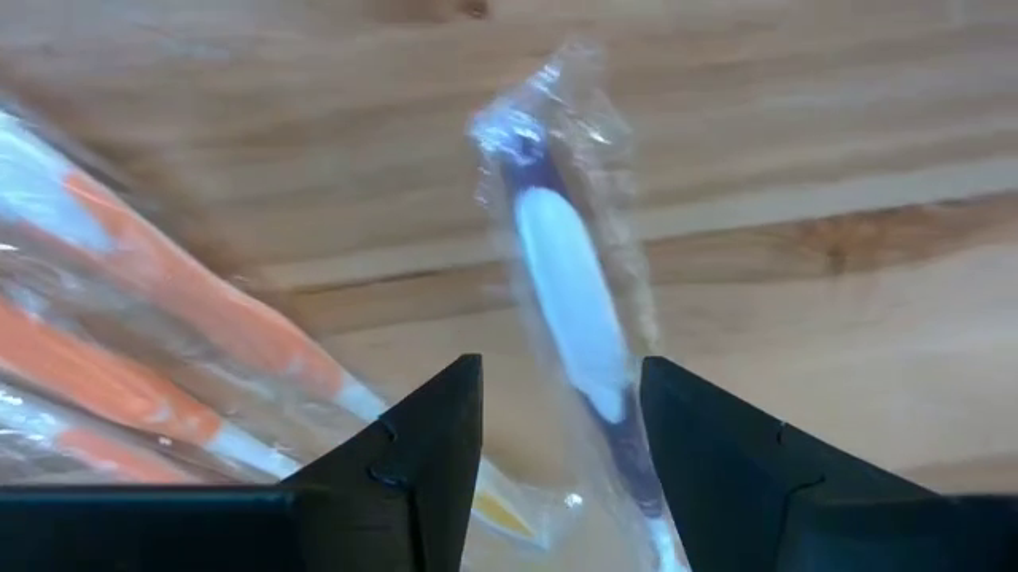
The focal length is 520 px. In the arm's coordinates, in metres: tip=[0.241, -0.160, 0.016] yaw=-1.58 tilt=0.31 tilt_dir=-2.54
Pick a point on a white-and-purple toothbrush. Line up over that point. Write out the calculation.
White-and-purple toothbrush: pixel (571, 302)
Going straight down, the gripper lands at: (549, 350)
Error right in the picture ≈ 0.005 m
Error up in the picture ≈ 0.013 m
Picture right, in the arm's axes = (cos(yaw), sin(yaw)) = (cos(-1.58), sin(-1.58)) = (-0.009, -1.000)
Picture up, in the arm's axes = (-sin(yaw), cos(yaw)) = (1.000, -0.009)
Move = error right × picture right + error up × picture up = 0.005 × (-0.009, -1.000) + 0.013 × (1.000, -0.009) = (0.013, -0.005) m
New position = tip + move = (0.241, -0.160) + (0.013, -0.005) = (0.254, -0.165) m
Length of the move = √(0.013² + (-0.005)²) = 0.014 m
Lined up already (within 0.02 m)? 0.014 < 0.02, so yes
